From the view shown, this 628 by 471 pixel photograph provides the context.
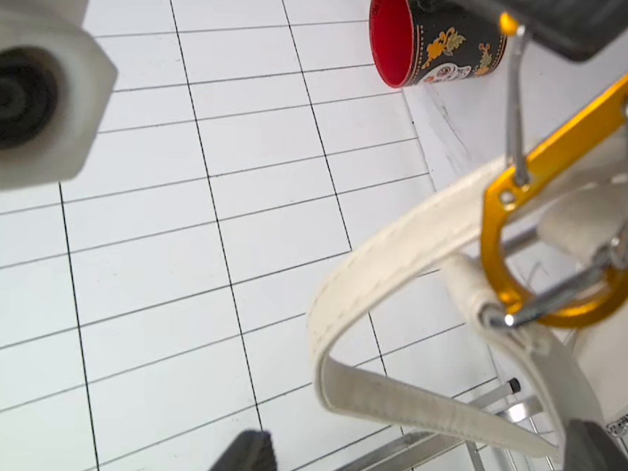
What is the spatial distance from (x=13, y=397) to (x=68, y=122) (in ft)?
1.734

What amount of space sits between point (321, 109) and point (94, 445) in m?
0.442

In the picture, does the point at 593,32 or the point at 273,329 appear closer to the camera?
the point at 593,32

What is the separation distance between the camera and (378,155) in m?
0.688

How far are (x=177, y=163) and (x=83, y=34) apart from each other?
1.809 ft

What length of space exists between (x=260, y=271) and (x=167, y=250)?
10.7 cm

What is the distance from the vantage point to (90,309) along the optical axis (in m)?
0.571

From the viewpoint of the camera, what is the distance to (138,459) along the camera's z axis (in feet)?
1.785

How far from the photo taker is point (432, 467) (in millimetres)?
587

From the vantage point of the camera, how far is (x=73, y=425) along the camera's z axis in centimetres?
54.8

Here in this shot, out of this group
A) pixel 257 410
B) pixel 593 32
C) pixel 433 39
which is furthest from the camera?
pixel 257 410

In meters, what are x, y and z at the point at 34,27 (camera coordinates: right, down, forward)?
(-0.046, -0.033, 0.087)

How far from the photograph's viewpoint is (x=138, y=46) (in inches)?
25.94

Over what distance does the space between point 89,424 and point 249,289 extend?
190mm

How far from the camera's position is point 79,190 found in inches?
23.77

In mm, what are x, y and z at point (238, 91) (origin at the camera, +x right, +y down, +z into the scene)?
(-97, -186, 671)

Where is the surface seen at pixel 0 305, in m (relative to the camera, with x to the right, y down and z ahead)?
(-0.306, 0.060, 0.564)

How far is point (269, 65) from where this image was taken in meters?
0.690

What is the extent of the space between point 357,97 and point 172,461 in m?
0.474

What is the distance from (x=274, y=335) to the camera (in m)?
0.598

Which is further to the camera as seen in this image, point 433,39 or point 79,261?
point 79,261

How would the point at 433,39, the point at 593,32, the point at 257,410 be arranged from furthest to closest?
1. the point at 257,410
2. the point at 433,39
3. the point at 593,32

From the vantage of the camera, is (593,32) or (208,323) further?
(208,323)
